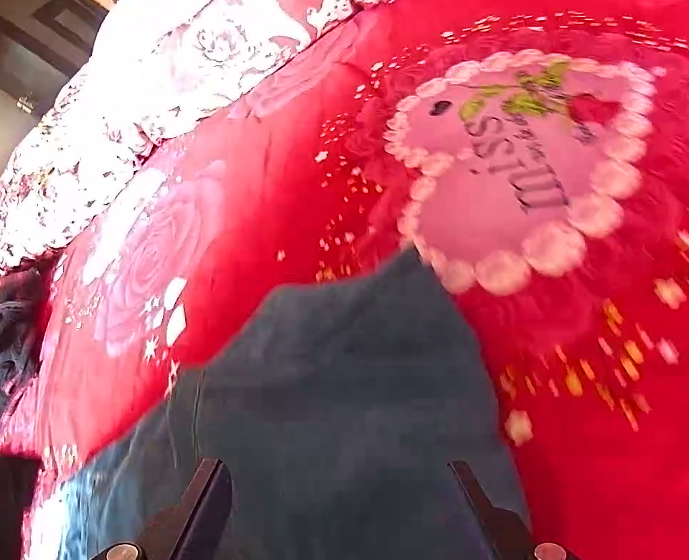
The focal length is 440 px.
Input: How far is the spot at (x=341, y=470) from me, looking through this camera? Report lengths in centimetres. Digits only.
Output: 19
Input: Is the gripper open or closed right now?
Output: The gripper is open, with its two jaws spread well apart.
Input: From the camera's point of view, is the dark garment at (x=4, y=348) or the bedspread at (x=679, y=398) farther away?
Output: dark garment
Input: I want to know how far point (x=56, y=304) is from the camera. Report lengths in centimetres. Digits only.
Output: 75
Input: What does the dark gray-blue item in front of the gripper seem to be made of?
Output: It seems to be made of soft fabric.
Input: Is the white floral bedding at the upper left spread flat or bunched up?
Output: It is bunched up in a puffy heap.
